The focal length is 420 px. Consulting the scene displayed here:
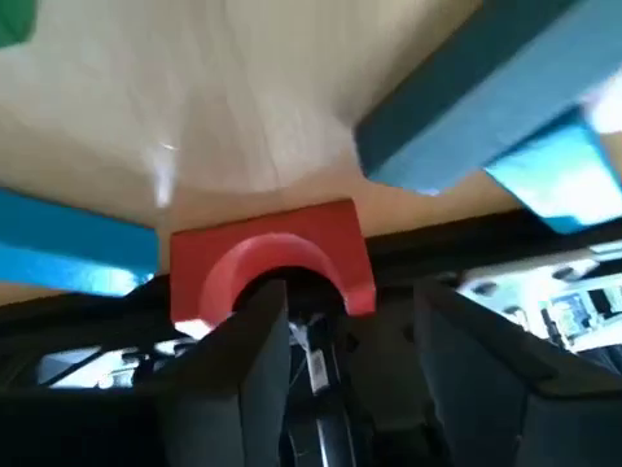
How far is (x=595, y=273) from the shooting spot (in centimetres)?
19.5

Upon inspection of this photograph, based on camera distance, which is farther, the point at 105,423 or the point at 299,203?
the point at 299,203

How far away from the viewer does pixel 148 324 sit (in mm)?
162

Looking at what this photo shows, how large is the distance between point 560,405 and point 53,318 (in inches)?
6.87

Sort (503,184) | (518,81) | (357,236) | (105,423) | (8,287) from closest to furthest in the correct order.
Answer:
(105,423) → (518,81) → (503,184) → (357,236) → (8,287)

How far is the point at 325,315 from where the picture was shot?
15.9cm

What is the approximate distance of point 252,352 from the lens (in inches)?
2.79

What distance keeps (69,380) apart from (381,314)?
130 mm

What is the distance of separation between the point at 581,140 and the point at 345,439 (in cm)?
11.7

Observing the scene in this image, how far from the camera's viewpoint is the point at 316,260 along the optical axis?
0.464 ft

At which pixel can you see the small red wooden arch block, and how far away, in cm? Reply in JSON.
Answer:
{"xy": [271, 265], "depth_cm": 15.3}

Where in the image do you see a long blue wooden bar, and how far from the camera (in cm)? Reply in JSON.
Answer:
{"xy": [18, 240], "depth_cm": 10.0}

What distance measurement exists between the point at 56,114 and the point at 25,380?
0.405ft

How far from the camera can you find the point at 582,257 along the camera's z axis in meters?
0.155

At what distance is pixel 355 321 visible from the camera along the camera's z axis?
149 millimetres

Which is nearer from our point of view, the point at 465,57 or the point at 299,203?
the point at 465,57

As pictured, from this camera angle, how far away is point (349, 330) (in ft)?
0.497

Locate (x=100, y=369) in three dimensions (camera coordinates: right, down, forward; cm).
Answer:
(-8.6, 5.6, 17.1)

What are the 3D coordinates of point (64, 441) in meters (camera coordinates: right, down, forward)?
(-0.022, 0.019, 0.037)
